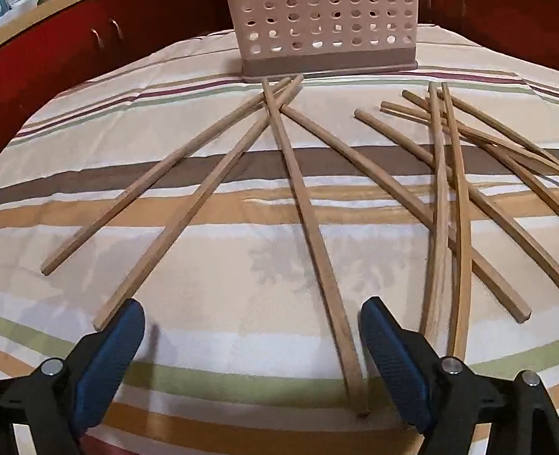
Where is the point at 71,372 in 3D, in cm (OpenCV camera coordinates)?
(-5.5, 4.0, 6.4)

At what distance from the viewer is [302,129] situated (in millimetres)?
212

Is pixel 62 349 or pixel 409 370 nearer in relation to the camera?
pixel 409 370

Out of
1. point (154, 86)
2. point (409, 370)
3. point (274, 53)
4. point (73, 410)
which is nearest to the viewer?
point (73, 410)

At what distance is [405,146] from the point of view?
0.187m

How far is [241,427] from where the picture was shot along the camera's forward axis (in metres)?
0.098

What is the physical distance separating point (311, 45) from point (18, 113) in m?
0.650

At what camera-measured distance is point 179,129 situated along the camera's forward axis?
0.234 meters

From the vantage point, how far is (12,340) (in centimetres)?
12.3

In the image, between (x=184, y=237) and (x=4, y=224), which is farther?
(x=4, y=224)

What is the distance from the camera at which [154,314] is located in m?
0.132

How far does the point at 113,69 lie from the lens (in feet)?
2.082

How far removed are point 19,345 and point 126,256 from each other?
0.090m

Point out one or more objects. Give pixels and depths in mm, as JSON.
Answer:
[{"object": "pink perforated utensil holder", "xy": [315, 6], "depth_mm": 217}, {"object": "striped tablecloth", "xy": [204, 440], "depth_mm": 95}]

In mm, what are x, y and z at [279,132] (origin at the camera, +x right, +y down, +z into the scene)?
(1, -64, 204)

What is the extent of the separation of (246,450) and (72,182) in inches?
9.02

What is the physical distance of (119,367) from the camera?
0.271 feet

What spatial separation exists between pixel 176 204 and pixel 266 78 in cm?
16.3
